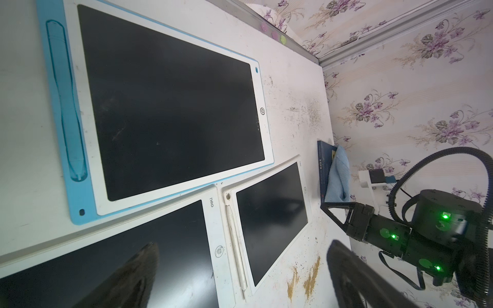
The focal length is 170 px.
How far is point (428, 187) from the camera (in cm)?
54.1
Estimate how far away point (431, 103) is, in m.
0.514
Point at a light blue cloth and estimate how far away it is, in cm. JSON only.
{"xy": [339, 174], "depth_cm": 49.8}
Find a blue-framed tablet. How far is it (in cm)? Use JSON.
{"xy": [158, 103], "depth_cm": 19.4}
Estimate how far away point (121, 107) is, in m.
0.169
